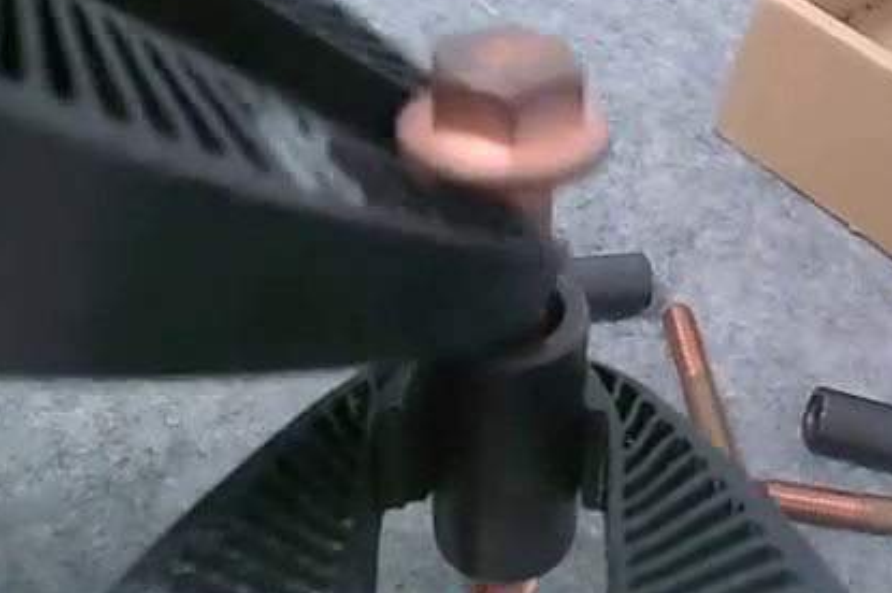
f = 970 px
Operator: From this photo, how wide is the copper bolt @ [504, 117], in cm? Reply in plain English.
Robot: Somewhere near 1.9 centimetres.
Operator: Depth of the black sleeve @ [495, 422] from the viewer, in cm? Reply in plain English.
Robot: That's 11.5 centimetres.
